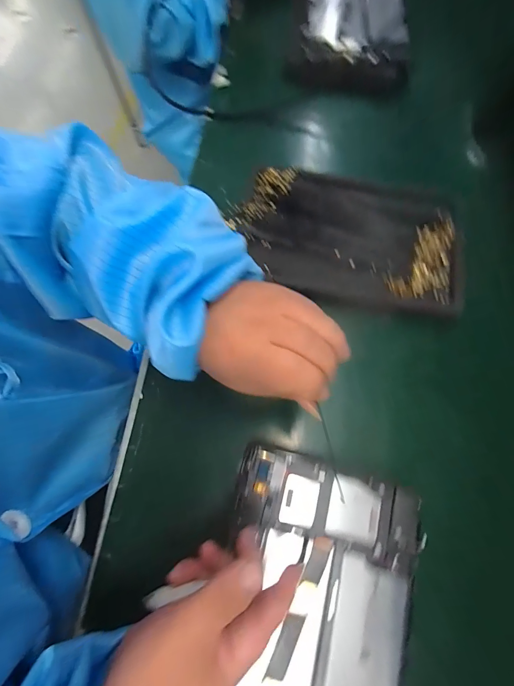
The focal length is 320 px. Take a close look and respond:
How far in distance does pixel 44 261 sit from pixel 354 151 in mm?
445

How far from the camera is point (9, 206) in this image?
19.3 cm

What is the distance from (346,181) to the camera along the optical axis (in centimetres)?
38.8

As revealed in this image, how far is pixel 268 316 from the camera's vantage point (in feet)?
0.62

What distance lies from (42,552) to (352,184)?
0.45 metres

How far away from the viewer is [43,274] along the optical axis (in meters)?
0.23

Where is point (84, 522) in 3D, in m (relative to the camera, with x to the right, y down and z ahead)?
(-0.146, 0.155, 0.271)

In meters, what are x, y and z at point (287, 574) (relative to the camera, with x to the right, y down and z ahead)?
(0.019, 0.143, 0.190)

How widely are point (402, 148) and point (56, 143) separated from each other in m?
0.46

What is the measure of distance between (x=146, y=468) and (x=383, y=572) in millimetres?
239

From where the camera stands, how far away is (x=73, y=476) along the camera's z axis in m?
0.26

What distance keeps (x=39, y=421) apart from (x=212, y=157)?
0.40 m

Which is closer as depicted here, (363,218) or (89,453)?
(89,453)

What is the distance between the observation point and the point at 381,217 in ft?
1.22

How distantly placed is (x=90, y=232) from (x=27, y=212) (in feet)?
0.13

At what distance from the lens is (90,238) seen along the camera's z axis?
0.653ft

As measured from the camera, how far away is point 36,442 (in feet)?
0.77

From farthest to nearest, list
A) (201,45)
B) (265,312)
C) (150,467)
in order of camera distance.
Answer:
(201,45) → (150,467) → (265,312)

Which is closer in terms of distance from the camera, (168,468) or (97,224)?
(97,224)

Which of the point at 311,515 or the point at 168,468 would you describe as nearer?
the point at 311,515

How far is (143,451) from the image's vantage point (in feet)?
1.13

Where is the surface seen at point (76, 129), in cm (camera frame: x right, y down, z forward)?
(-12.2, -14.4, 23.3)

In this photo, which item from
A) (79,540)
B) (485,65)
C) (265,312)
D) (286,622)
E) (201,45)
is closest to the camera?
(265,312)
